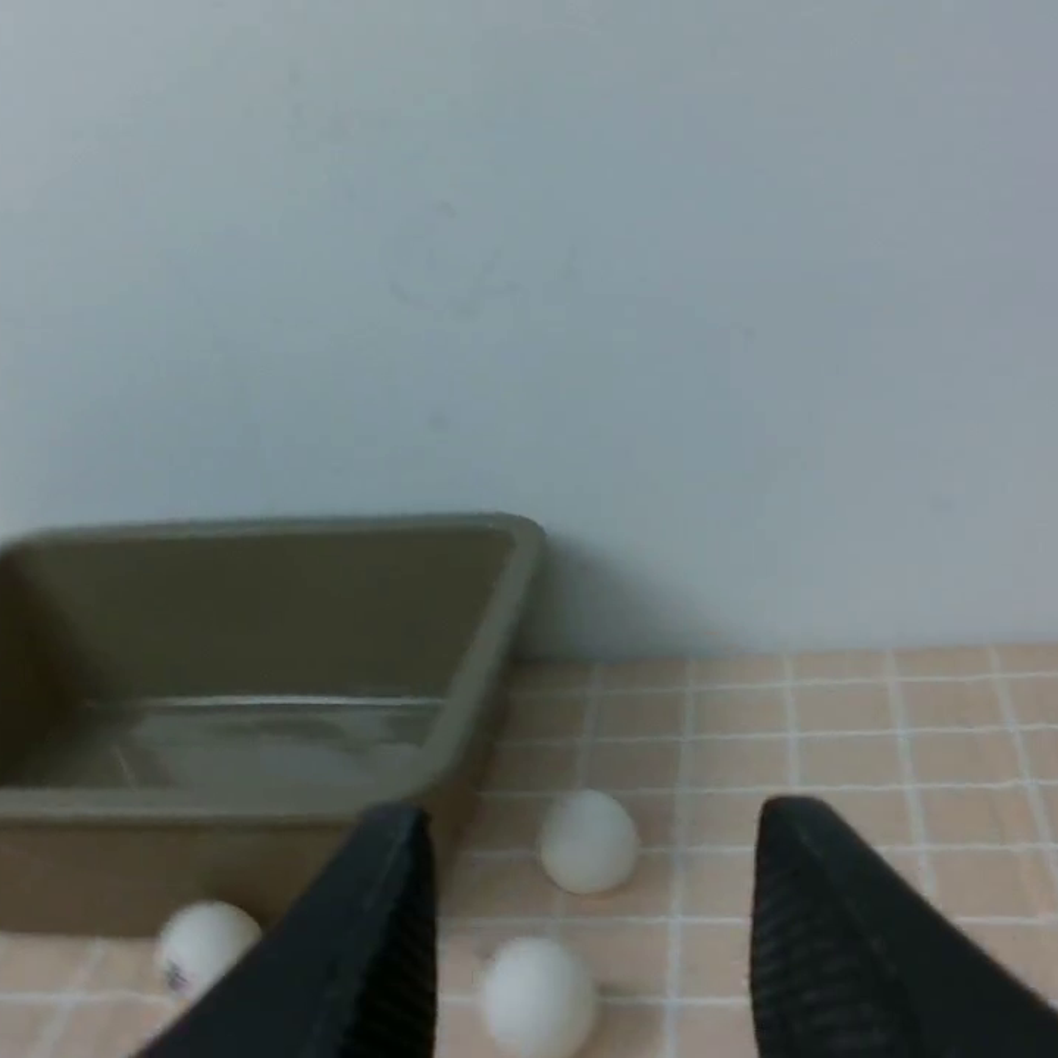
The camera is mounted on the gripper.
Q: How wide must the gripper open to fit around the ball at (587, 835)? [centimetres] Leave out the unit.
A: 3.9
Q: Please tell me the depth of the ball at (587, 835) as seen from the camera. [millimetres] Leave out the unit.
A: 523
